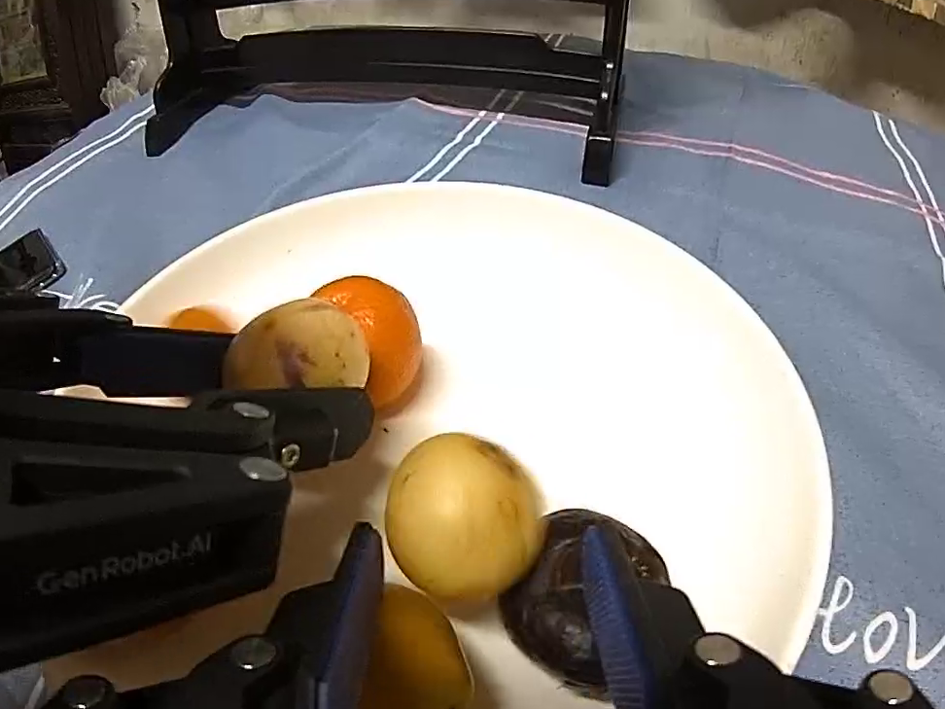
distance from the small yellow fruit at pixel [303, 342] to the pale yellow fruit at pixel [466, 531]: 6.1 cm
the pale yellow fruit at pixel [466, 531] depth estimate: 12.6 cm
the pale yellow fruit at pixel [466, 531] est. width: 3.6 cm
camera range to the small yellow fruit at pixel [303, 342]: 14.3 cm
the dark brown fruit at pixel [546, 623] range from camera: 13.2 cm
